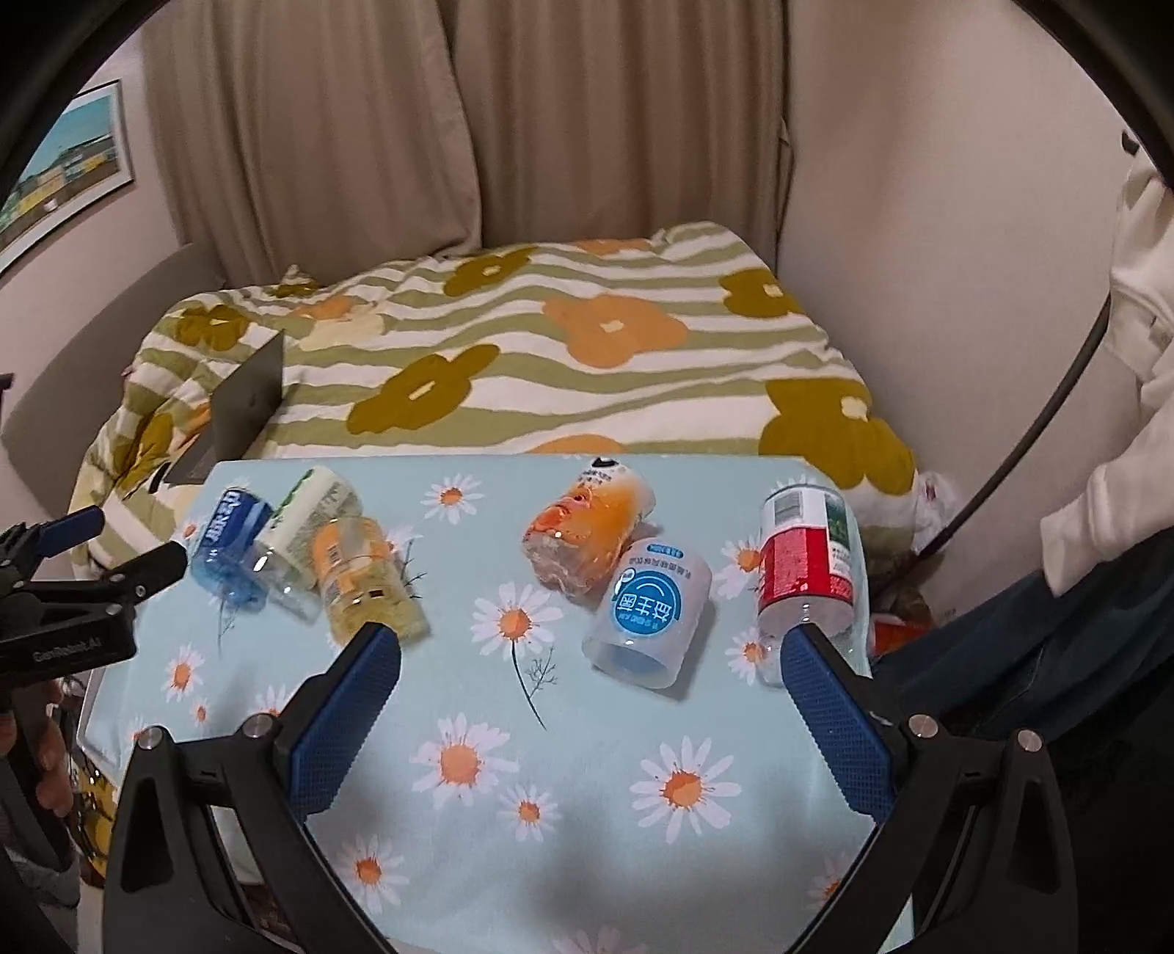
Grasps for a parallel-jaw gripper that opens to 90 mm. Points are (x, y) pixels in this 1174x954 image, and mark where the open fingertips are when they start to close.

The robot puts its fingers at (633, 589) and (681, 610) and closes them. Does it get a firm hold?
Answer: No

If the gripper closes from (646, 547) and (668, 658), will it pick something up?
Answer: No

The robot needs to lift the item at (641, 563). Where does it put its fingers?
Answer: [[591, 591], [712, 636]]

